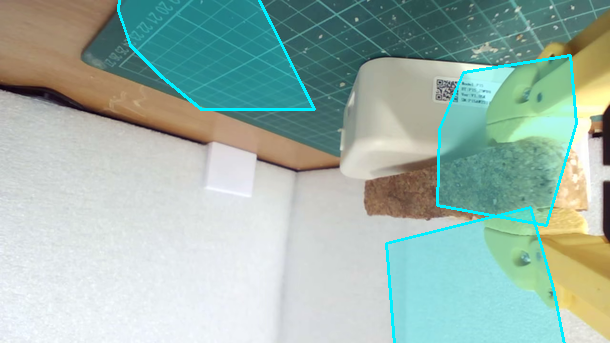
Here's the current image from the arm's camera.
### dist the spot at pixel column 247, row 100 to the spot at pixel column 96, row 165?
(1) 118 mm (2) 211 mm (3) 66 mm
2

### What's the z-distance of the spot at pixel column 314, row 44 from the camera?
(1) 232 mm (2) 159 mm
1

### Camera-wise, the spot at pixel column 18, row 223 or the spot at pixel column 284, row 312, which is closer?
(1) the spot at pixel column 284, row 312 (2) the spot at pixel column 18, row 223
2

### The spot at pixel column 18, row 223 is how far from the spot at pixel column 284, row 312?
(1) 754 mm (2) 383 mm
2

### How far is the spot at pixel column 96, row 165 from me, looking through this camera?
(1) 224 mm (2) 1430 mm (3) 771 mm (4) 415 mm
4

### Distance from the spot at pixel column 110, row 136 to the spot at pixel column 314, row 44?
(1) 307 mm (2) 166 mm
1

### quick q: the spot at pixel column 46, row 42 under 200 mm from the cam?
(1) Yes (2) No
2

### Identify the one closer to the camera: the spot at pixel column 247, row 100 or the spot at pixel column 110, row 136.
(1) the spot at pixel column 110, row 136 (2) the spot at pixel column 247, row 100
2

